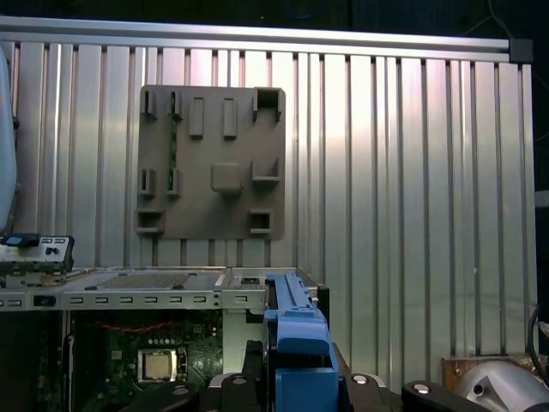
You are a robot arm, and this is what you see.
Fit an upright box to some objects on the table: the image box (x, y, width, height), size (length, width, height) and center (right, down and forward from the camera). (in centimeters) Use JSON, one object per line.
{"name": "gray plastic tray", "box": [136, 86, 150, 153], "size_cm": [21.1, 19.9, 14.5], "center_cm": [-8.1, -6.5, 41.6]}

